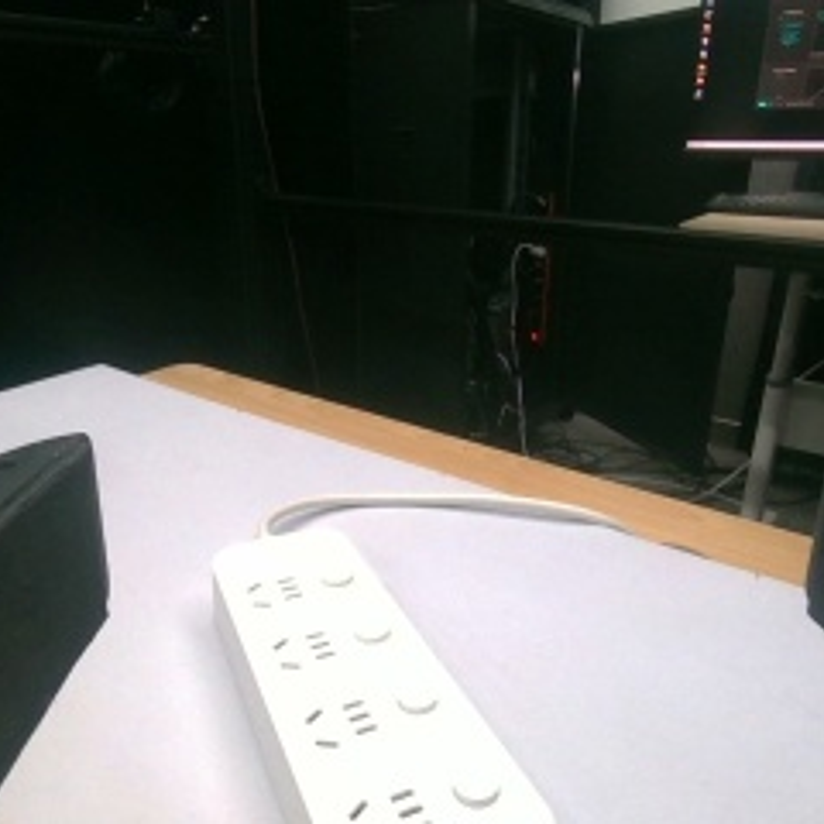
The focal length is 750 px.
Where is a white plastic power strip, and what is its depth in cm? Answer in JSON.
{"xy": [386, 753], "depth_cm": 24.4}
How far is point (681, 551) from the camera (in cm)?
44.8
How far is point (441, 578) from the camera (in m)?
0.395
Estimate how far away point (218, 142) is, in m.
1.481
